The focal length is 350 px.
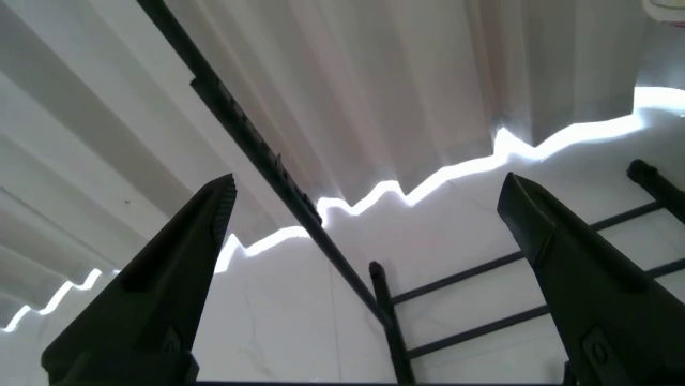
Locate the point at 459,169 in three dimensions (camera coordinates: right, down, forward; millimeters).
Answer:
(370, -76, 1059)

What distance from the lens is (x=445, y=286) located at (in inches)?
34.38

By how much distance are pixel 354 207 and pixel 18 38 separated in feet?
2.91

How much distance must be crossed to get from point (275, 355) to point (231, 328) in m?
0.18

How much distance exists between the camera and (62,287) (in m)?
1.30

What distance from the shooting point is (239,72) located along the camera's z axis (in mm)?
800

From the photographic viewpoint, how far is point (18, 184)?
36.07 inches

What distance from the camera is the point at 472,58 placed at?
0.84 meters

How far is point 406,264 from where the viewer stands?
0.95 m

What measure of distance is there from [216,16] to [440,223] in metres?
0.75

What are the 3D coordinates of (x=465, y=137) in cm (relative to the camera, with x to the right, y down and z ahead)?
(36.6, -16.5, 100.2)

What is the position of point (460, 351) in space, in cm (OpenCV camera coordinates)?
(27.4, 34.9, 77.4)

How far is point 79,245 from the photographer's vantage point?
3.646ft

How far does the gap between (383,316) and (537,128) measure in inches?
27.73

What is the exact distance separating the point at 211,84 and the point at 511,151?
0.92 m

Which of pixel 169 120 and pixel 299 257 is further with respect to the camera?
pixel 299 257

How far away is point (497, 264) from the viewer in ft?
2.80

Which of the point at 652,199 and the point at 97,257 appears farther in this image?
the point at 97,257

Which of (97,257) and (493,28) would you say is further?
(97,257)

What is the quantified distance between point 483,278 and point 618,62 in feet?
2.18

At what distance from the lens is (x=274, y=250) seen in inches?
45.21
